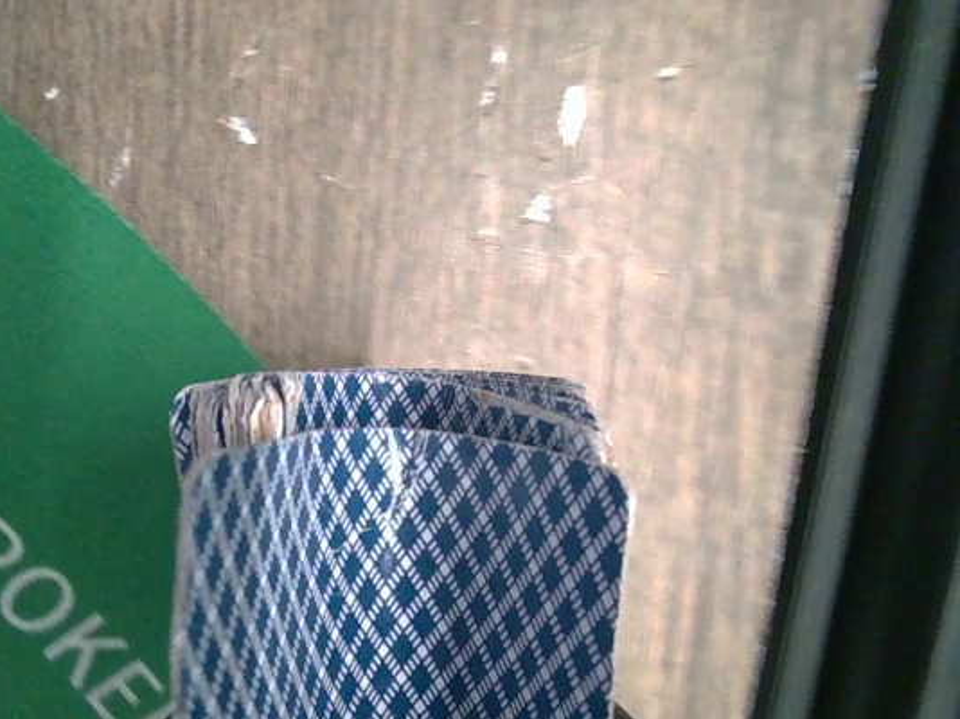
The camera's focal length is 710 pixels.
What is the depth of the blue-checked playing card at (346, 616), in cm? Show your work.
True size ≈ 3.7 cm
Edge pixels: (175, 616), (617, 616)
Apparent size = 617 - 175 = 442 px
Depth = focal length × true size / apparent size = 710 × 3.7 / 442 = 5.9 cm
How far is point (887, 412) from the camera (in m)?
0.133
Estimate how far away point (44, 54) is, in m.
0.094
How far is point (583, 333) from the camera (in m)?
0.116
